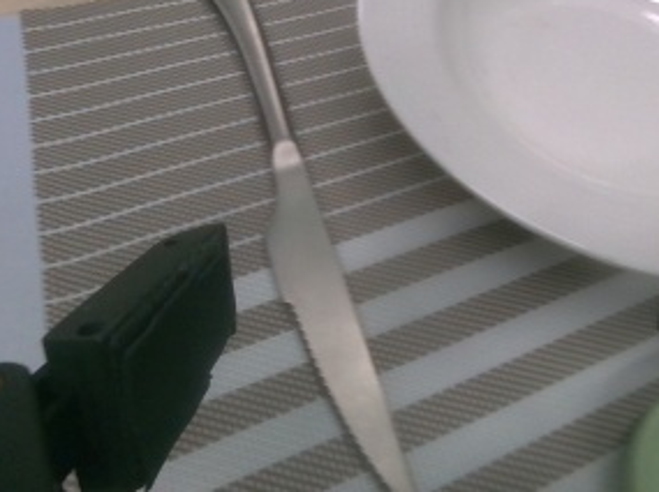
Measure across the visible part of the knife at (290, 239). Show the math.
Real span: about 1.9 cm
Edges: (269, 247), (324, 228)
Apparent span = sqrt((324 - 269)^2 + (247 - 228)^2) = 58 px
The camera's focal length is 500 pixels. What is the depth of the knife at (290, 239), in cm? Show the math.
Distance from the camera = focal length * real span / apparent span = 500 * 1.9 / 58 = 16.4 cm
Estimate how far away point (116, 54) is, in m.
0.205
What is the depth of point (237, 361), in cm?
14.6
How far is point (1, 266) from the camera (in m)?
0.156
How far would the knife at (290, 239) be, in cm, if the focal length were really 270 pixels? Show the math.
Distance from the camera = focal length * real span / apparent span = 270 * 1.9 / 58 = 8.8 cm
